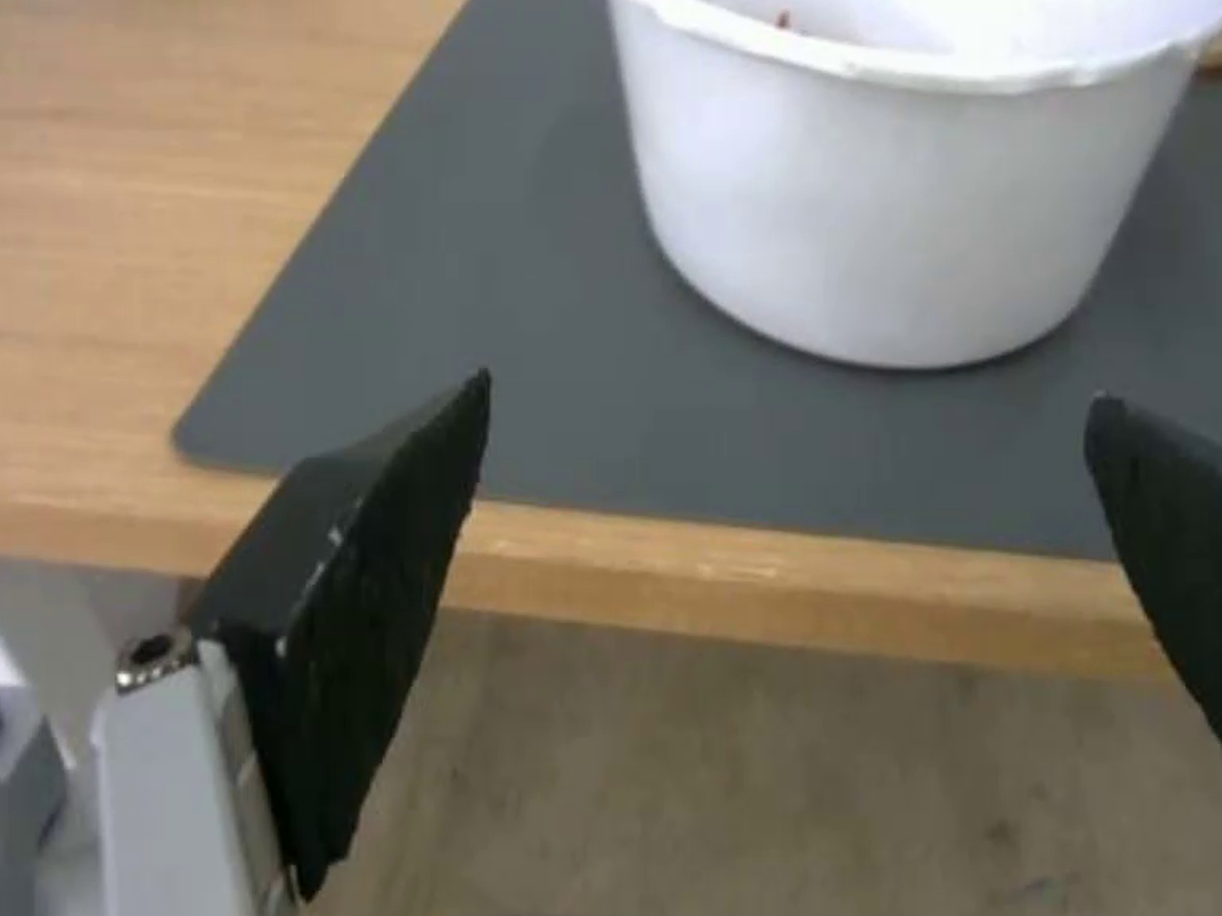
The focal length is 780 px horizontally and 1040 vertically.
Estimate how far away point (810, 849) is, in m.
0.98
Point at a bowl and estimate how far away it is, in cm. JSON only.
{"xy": [904, 209], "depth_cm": 22.1}
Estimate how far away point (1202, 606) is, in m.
0.10
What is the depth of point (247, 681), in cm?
7.6
